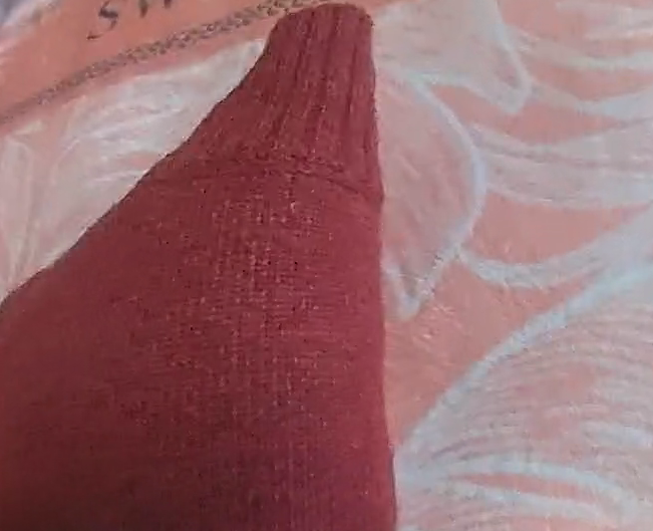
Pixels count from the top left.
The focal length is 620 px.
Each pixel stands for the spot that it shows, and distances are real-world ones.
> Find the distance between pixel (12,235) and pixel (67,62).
~124 millimeters
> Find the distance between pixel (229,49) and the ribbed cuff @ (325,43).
~110 millimeters
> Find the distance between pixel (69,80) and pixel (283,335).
~283 millimeters
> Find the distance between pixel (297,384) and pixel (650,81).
~141 millimeters
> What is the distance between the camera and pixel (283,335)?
~133 millimeters
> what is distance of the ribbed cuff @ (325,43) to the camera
~174 millimeters
